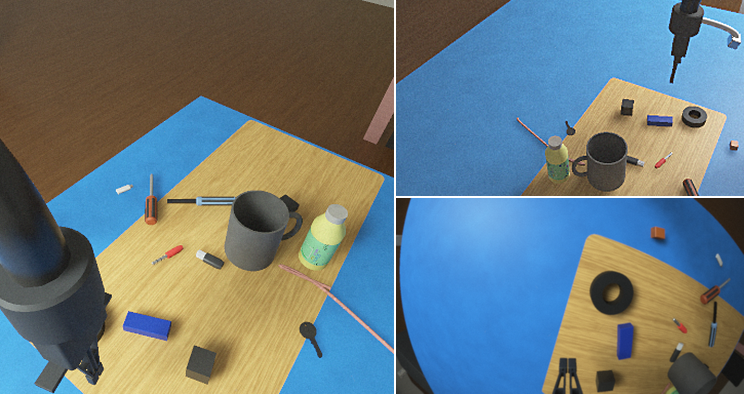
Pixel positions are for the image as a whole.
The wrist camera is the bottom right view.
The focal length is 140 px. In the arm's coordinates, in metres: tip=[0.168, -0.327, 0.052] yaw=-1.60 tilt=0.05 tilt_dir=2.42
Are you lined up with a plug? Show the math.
Plug: pixel (680, 326)
Where the gripper would land: (569, 332)
Gap right in the image: about 0.218 m
Gap up in the image: about 0.009 m
Image right, in the arm's axes = (cos(yaw), sin(yaw)) = (cos(-1.60), sin(-1.60)) = (-0.029, -1.000)
Image up, in the arm's axes = (-sin(yaw), cos(yaw)) = (1.000, -0.029)
Move = gap right * image right + gap up * image up = 0.218 * (-0.029, -1.000) + 0.009 * (1.000, -0.029) = (0.003, -0.218) m
New position = tip + move = (0.168, -0.327) + (0.003, -0.218) = (0.171, -0.545) m
Length of the move = sqrt(0.003^2 + (-0.218)^2) = 0.218 m
Lined up (within 0.02 m)? 0.218 >= 0.02, so no
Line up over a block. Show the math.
Block: pixel (624, 340)
Where the gripper would land: (569, 332)
Gap right in the image: about 0.091 m
Gap up in the image: about -0.006 m
Image right, in the arm's axes = (cos(yaw), sin(yaw)) = (cos(-1.60), sin(-1.60)) = (-0.029, -1.000)
Image up, in the arm's axes = (-sin(yaw), cos(yaw)) = (1.000, -0.029)
Move = gap right * image right + gap up * image up = 0.091 * (-0.029, -1.000) + (-0.006) * (1.000, -0.029) = (-0.009, -0.091) m
New position = tip + move = (0.168, -0.327) + (-0.009, -0.091) = (0.159, -0.418) m
Length of the move = sqrt((-0.009)^2 + (-0.091)^2) = 0.091 m
Lined up already (within 0.02 m)? 0.091 >= 0.02, so no
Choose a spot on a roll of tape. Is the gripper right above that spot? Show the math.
Roll of tape: pixel (622, 296)
Where the gripper would land: (569, 332)
Gap right in the image: about 0.077 m
Gap up in the image: about 0.069 m
Image right, in the arm's axes = (cos(yaw), sin(yaw)) = (cos(-1.60), sin(-1.60)) = (-0.029, -1.000)
Image up, in the arm's axes = (-sin(yaw), cos(yaw)) = (1.000, -0.029)
Move = gap right * image right + gap up * image up = 0.077 * (-0.029, -1.000) + 0.069 * (1.000, -0.029) = (0.067, -0.079) m
New position = tip + move = (0.168, -0.327) + (0.067, -0.079) = (0.235, -0.406) m
Length of the move = sqrt(0.067^2 + (-0.079)^2) = 0.104 m
Lined up (within 0.02 m)? 0.104 >= 0.02, so no
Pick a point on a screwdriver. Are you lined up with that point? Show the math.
Screwdriver: pixel (711, 293)
Where the gripper would land: (569, 332)
Gap right in the image: about 0.291 m
Gap up in the image: about 0.082 m
Image right, in the arm's axes = (cos(yaw), sin(yaw)) = (cos(-1.60), sin(-1.60)) = (-0.029, -1.000)
Image up, in the arm's axes = (-sin(yaw), cos(yaw)) = (1.000, -0.029)
Move = gap right * image right + gap up * image up = 0.291 * (-0.029, -1.000) + 0.082 * (1.000, -0.029) = (0.074, -0.293) m
New position = tip + move = (0.168, -0.327) + (0.074, -0.293) = (0.242, -0.620) m
Length of the move = sqrt(0.074^2 + (-0.293)^2) = 0.302 m
Lined up (within 0.02 m)? 0.302 >= 0.02, so no
